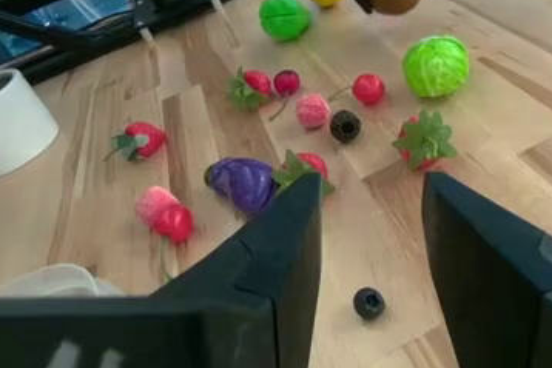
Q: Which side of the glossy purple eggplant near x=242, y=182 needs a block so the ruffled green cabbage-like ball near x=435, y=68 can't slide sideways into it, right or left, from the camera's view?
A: right
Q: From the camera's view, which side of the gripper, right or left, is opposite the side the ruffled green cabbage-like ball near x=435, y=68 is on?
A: left
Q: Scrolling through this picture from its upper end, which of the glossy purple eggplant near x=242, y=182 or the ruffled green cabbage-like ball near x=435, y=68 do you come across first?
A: the ruffled green cabbage-like ball
